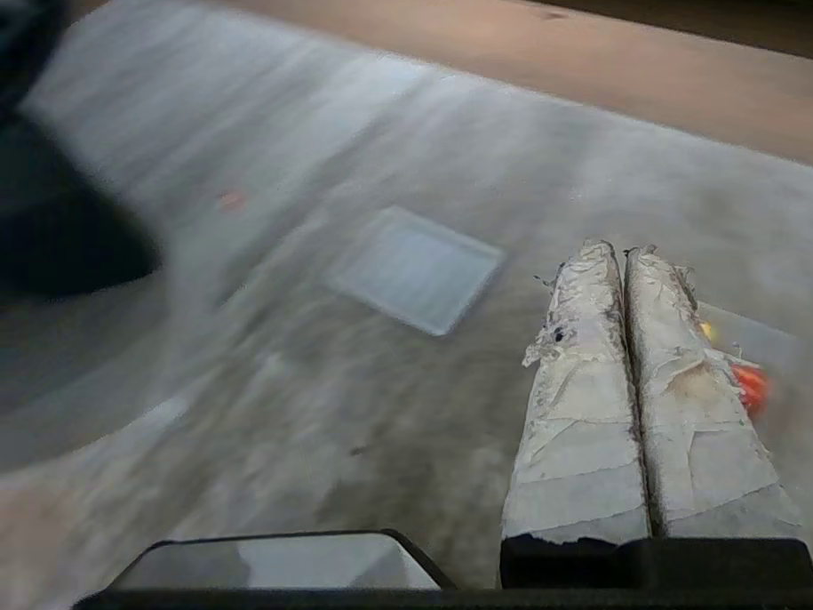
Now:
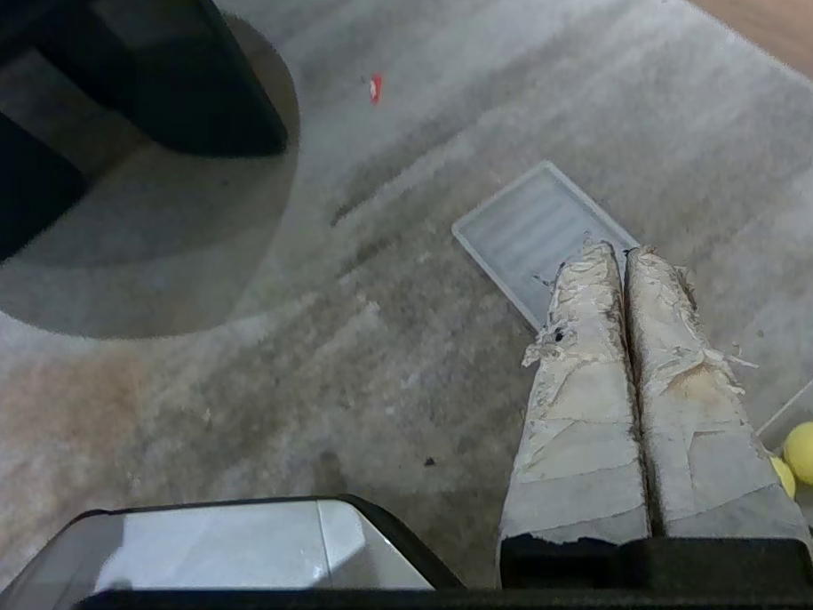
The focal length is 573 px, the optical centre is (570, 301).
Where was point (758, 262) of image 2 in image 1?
[568, 226]
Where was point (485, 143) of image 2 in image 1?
[336, 211]
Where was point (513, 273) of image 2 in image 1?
[387, 294]
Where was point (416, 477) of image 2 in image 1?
[349, 466]
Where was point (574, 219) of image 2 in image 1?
[423, 241]
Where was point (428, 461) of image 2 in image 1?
[356, 451]
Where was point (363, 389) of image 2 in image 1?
[284, 420]
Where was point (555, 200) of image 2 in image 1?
[404, 233]
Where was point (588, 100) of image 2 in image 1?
[410, 159]
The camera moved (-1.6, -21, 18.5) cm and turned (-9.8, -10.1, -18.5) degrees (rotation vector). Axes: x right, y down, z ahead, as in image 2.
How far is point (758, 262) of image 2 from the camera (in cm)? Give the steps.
Same point in image 1: (568, 226)
Lens distortion: small
Without the rotation = (568, 226) rotated by (9.8, 10.1, 18.5) degrees = (712, 142)
Parallax in y = 142 - 262 = -120 px
Pixels from centre = 142 - 301 = -159 px
Depth = (focal length × move down - pixels from centre × move ahead) / parallax = (573 × (-21) - (-159) × 18.5) / (-120) = (-12033 - (-2941.5)) / (-120) = -9091.5 / (-120) = 75.8 cm
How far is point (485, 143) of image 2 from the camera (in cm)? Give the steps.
Same point in image 1: (336, 211)
Lens distortion: small
Without the rotation = (336, 211) rotated by (9.8, 10.1, 18.5) degrees = (492, 60)
Parallax in y = 60 - 143 = -83 px
Pixels from centre = 60 - 301 = -241 px
Depth = (focal length × move down - pixels from centre × move ahead) / parallax = (573 × (-21) - (-241) × 18.5) / (-83) = (-12033 - (-4458.5)) / (-83) = -7574.5 / (-83) = 91.3 cm
